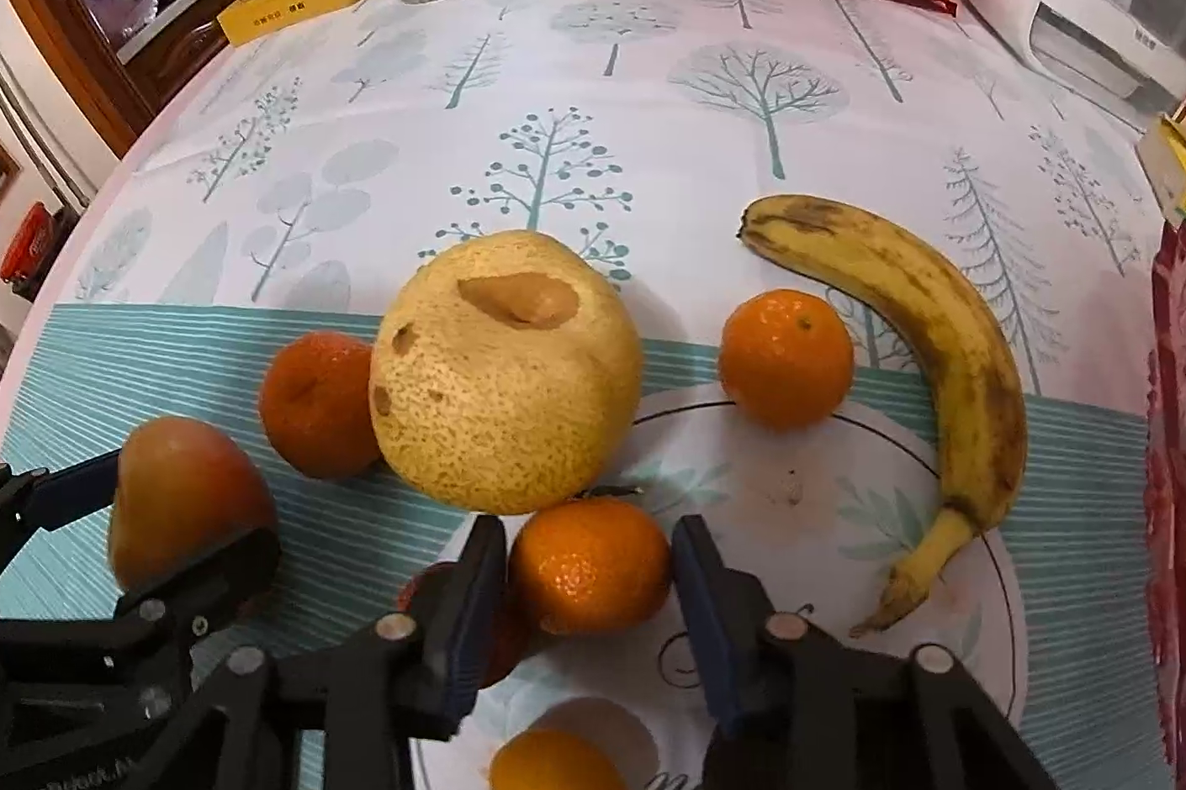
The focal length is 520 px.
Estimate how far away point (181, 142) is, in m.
0.29
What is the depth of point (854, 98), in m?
0.22
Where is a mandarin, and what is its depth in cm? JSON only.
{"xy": [591, 565], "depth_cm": 10.7}
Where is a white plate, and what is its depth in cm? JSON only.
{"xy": [823, 514], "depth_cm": 14.0}
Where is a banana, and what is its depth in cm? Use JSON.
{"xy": [923, 337], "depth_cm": 14.1}
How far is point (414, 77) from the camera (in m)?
0.26
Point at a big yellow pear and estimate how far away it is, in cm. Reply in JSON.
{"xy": [503, 371], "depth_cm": 9.8}
